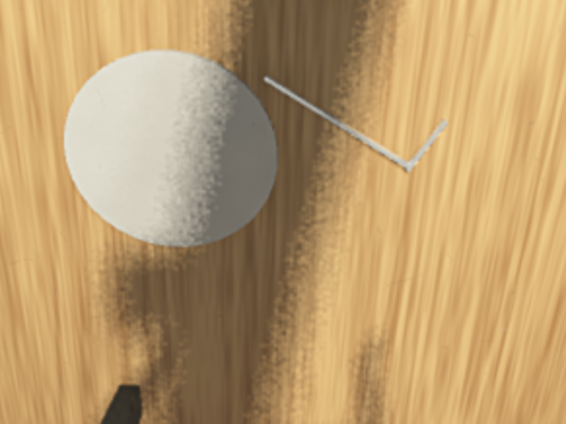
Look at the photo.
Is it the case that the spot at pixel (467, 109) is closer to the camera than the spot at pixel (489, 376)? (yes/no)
yes
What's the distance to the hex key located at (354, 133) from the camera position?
32.4 cm
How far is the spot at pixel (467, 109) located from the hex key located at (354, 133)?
5.5 cm
